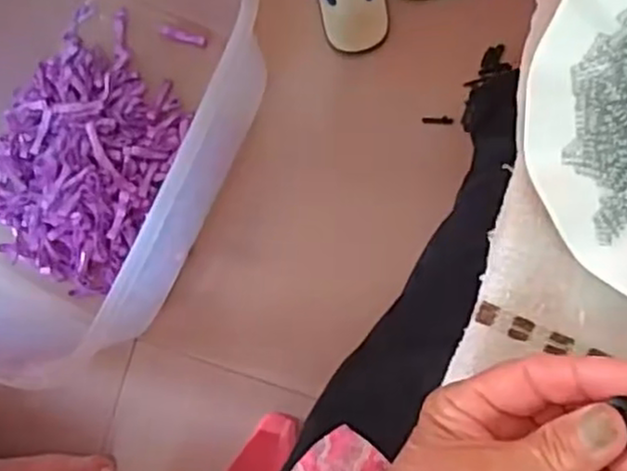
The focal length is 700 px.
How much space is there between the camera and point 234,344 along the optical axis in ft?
2.864

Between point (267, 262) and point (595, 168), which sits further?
point (267, 262)

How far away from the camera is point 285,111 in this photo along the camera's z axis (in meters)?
0.860

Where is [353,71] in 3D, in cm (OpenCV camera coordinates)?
(4.7, -20.1, 86.3)

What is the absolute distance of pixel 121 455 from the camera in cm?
85.7

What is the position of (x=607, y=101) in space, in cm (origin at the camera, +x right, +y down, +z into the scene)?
(13.4, -6.1, 33.2)

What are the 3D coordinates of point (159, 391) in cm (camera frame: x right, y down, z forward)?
(-19.7, 19.8, 86.7)

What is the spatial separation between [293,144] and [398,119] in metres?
0.131

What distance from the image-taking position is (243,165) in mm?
855

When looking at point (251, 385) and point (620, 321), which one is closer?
point (620, 321)

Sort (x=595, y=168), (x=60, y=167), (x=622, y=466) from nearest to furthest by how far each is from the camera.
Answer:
(x=622, y=466) → (x=595, y=168) → (x=60, y=167)

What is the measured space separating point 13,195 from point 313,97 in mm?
400

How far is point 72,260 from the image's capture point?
2.841 feet

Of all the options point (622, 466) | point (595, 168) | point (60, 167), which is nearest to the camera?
point (622, 466)

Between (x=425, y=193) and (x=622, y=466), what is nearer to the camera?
(x=622, y=466)

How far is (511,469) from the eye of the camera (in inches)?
10.72

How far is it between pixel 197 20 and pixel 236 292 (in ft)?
1.132

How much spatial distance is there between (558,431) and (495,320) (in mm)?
76

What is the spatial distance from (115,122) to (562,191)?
65.1 centimetres

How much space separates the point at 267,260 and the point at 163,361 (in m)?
0.184

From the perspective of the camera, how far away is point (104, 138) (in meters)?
0.848

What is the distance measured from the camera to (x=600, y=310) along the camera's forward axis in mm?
339

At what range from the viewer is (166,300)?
862 mm
